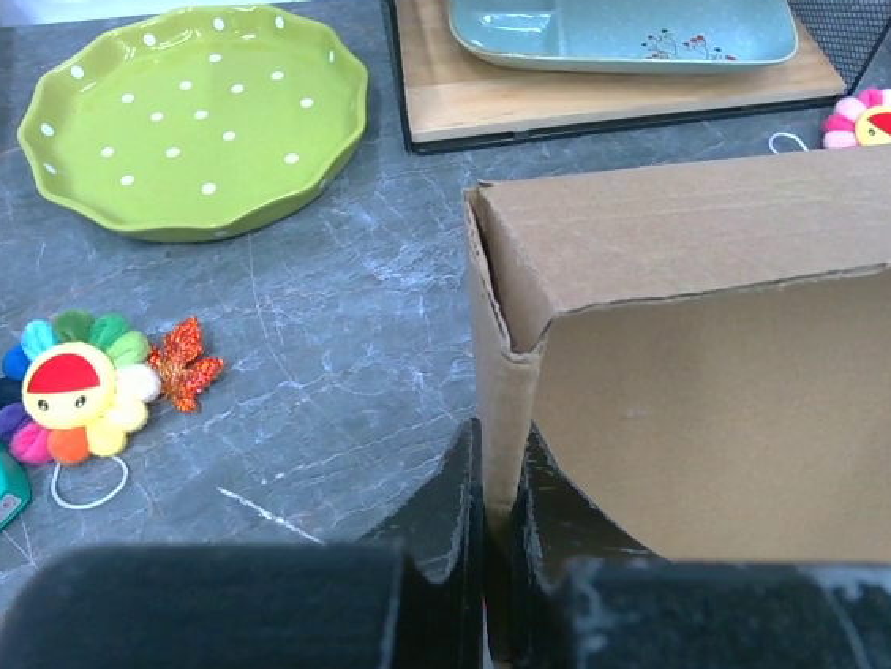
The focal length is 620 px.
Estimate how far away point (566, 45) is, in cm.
39.1
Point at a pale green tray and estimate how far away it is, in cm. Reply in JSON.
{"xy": [196, 125], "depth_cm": 36.9}
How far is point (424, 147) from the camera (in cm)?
37.2
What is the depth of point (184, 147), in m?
0.359
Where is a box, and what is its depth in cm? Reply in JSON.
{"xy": [751, 348], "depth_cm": 17.0}
